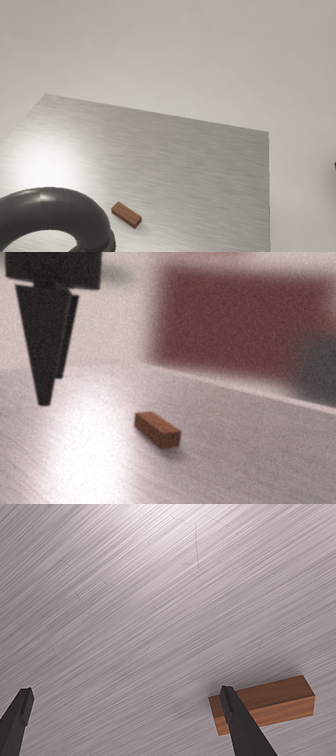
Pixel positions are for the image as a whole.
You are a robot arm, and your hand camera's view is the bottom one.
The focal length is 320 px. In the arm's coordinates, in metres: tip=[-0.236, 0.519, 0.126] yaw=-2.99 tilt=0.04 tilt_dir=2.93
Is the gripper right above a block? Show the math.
Block: at (270, 703)
Where the gripper would land: (121, 576)
Error right in the image ~ 0.141 m
Error up in the image ~ -0.128 m
Image right, in the arm's axes = (cos(yaw), sin(yaw)) = (cos(-2.99), sin(-2.99)) = (-0.989, -0.151)
Image up, in the arm's axes = (-sin(yaw), cos(yaw)) = (0.151, -0.989)
Move = error right * image right + error up * image up = 0.141 * (-0.989, -0.151) + (-0.128) * (0.151, -0.989) = (-0.159, 0.105) m
New position = tip + move = (-0.236, 0.519) + (-0.159, 0.105) = (-0.395, 0.624) m
Distance to move = sqrt((-0.159)**2 + 0.105**2) = 0.191 m
Lined up (within 0.02 m)? 0.191 >= 0.02, so no
